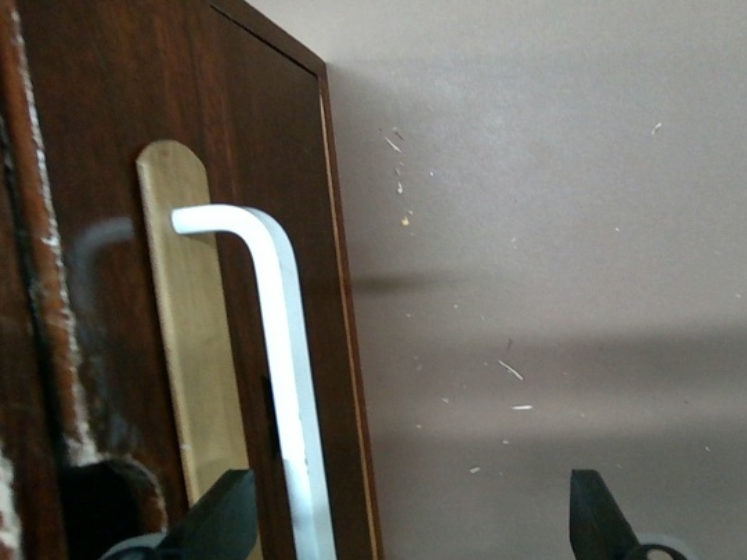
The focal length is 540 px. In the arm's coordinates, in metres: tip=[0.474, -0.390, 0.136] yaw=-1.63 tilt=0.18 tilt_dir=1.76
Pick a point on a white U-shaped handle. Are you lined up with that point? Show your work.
White U-shaped handle: pixel (284, 361)
Where the gripper would land: (474, 358)
Offset right in the image ≈ -0.034 m
Offset up in the image ≈ 0.042 m
Image right, in the arm's axes = (cos(yaw), sin(yaw)) = (cos(-1.63), sin(-1.63)) = (-0.059, -0.998)
Image up, in the arm's axes = (-sin(yaw), cos(yaw)) = (0.998, -0.059)
Move = offset right * image right + offset up * image up = -0.034 * (-0.059, -0.998) + 0.042 * (0.998, -0.059) = (0.044, 0.031) m
Target = tip + move = (0.474, -0.390) + (0.044, 0.031) = (0.518, -0.359) m
Length of the move = sqrt(0.044^2 + 0.031^2) = 0.054 m
Lined up (within 0.02 m)? 0.054 >= 0.02, so no
